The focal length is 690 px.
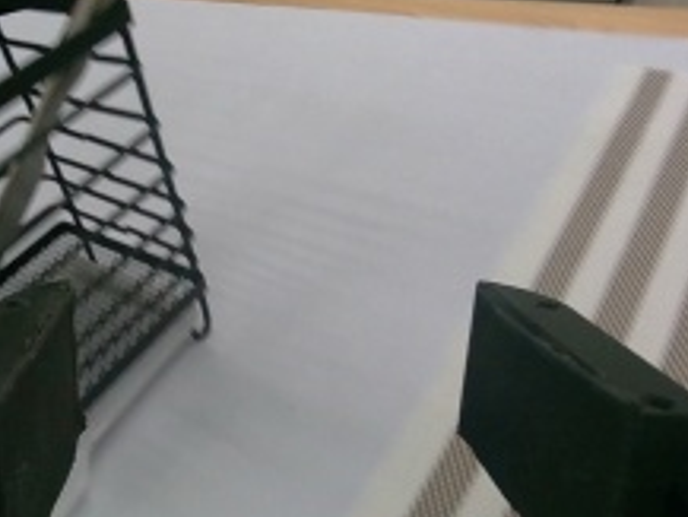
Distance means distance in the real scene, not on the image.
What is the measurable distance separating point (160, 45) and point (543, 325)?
1.410 feet

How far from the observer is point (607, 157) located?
1.066 feet

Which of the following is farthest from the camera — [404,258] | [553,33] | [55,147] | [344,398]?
[553,33]

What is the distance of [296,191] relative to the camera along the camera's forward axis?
324 mm

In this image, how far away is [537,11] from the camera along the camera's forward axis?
1.599 ft

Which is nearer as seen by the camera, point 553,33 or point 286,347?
point 286,347

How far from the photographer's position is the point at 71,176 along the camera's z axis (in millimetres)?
355

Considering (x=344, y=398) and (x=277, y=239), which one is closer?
(x=344, y=398)

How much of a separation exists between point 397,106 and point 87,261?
0.183 meters

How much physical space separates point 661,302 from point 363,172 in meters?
0.134

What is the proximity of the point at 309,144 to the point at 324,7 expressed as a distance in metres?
0.214

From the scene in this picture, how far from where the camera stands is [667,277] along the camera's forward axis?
268 mm

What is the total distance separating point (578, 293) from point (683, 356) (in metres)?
0.039

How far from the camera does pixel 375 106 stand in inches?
14.82

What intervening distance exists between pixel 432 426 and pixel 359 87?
225 millimetres

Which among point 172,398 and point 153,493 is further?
point 172,398

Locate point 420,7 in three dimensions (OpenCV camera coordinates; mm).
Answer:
(50, -175, 510)

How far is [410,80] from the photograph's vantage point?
0.394m

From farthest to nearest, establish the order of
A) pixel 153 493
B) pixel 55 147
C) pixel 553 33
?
pixel 553 33 > pixel 55 147 > pixel 153 493

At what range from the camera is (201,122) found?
1.250 feet

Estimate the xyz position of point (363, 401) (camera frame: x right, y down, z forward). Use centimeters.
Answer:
(0.6, 4.8, 23.4)

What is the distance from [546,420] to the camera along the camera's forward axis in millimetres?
90

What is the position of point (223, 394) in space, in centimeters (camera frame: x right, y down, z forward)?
(-4.3, 4.8, 23.8)
